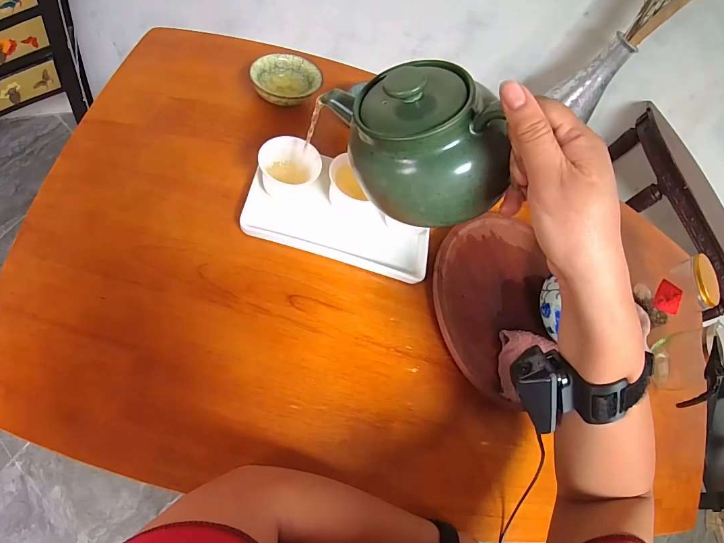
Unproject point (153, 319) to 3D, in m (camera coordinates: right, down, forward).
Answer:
(-0.195, 0.042, 0.352)

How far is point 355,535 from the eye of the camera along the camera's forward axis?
276 millimetres

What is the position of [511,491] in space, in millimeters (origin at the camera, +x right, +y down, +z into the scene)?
(187, 248, 416)

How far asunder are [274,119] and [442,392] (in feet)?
1.257

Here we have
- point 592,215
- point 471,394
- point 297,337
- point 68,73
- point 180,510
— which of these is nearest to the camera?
point 592,215

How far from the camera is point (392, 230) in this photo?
469 millimetres

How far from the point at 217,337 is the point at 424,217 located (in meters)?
0.223

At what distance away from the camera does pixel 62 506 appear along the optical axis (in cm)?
73.6

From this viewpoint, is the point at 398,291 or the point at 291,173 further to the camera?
the point at 398,291

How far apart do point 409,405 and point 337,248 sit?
18.1 centimetres

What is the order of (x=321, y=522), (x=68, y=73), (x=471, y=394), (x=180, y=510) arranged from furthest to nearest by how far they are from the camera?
(x=68, y=73)
(x=471, y=394)
(x=321, y=522)
(x=180, y=510)

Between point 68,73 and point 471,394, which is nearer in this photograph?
point 471,394

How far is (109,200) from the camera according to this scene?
1.228ft

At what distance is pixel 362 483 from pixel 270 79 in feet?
1.622

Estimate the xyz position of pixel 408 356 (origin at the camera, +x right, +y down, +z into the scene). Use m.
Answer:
(0.050, 0.089, 0.431)

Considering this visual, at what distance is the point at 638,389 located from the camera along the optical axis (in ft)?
0.765

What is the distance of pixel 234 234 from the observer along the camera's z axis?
1.356 ft

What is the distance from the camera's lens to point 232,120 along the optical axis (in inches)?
18.62

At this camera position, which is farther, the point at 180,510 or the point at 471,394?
the point at 471,394

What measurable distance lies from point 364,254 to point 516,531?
368mm

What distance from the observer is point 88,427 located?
11.29 inches

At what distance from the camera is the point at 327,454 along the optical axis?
1.194 ft

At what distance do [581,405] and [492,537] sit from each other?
0.807 feet
